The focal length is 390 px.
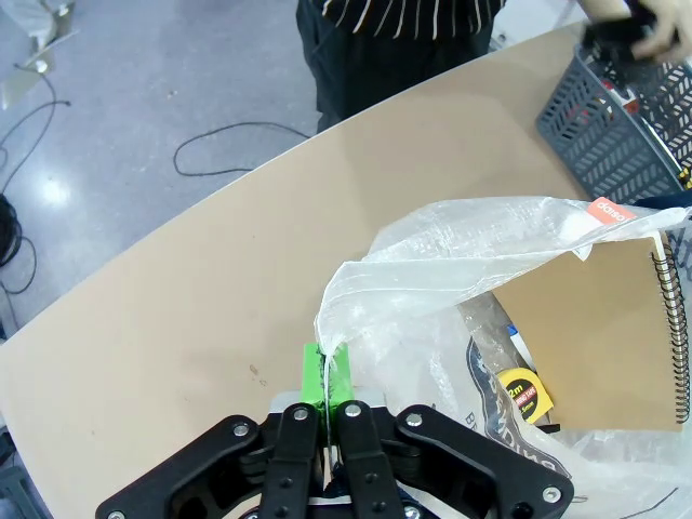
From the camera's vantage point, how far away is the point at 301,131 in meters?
1.381

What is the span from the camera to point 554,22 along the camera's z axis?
122.4cm

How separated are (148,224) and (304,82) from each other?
2.697 feet

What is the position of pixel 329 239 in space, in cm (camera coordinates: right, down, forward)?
(-2.3, -3.8, 36.7)

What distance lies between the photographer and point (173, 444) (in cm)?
31.7

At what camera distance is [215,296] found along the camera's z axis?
1.148 ft

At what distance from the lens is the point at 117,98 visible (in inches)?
54.77

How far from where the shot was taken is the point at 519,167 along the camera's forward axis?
39.5cm

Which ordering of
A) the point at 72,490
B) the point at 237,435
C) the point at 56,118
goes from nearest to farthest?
the point at 237,435 < the point at 72,490 < the point at 56,118

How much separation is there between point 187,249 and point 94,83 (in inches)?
68.86

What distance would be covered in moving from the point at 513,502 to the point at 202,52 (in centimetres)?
188.3

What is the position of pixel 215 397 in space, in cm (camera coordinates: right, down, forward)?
(-12.6, 10.8, 33.0)

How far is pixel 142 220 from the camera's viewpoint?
1.293m

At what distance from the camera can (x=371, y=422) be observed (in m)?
0.103

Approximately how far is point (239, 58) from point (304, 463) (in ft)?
5.759

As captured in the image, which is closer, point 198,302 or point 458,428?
point 458,428

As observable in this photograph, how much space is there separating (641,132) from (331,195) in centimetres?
28.6

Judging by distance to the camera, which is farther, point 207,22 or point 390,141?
point 207,22

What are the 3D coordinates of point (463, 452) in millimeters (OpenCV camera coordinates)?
(28, 44, 90)

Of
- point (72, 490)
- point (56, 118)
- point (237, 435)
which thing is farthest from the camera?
point (56, 118)

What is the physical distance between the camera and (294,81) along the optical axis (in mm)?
1433

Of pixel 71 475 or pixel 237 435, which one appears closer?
pixel 237 435

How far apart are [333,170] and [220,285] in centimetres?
16.0
